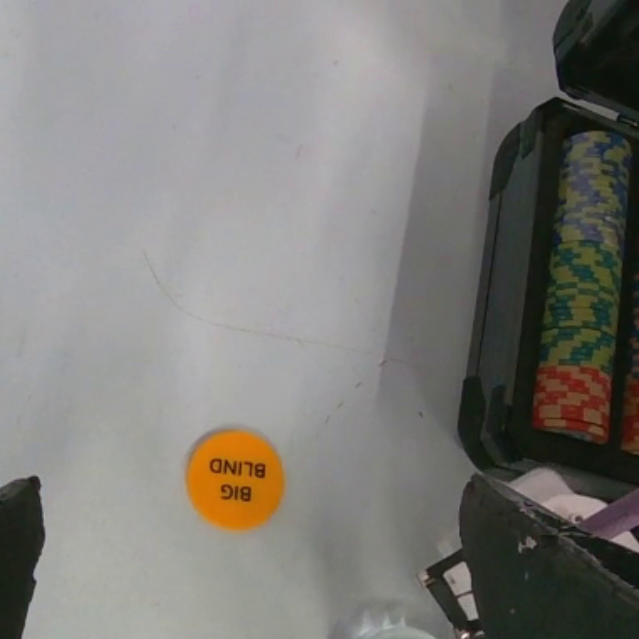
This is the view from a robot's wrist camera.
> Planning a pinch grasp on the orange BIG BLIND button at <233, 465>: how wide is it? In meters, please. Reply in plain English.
A grasp on the orange BIG BLIND button at <233, 465> requires a jaw opening of about 0.049m.
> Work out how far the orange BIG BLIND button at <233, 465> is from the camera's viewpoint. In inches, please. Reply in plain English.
The camera is separated from the orange BIG BLIND button at <233, 465> by 14.0in.
